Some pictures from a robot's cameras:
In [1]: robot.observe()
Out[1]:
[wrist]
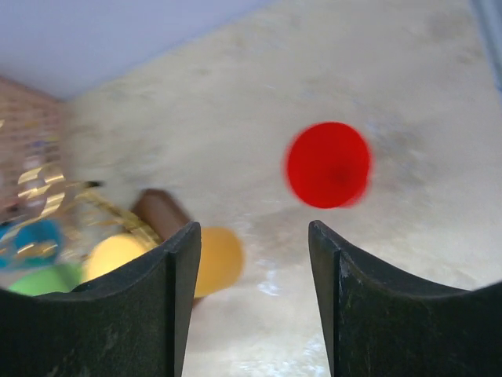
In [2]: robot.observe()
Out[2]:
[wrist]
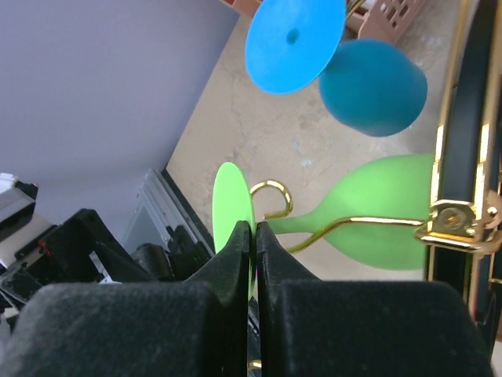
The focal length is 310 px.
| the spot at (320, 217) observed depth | 7.1 inches. |
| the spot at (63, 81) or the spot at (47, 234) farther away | The spot at (63, 81). |
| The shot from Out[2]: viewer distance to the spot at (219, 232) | 7.3 inches. |
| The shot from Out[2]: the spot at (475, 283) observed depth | 4.5 inches. |
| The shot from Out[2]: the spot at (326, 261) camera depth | 18.3 inches. |
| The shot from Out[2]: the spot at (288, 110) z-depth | 20.6 inches. |
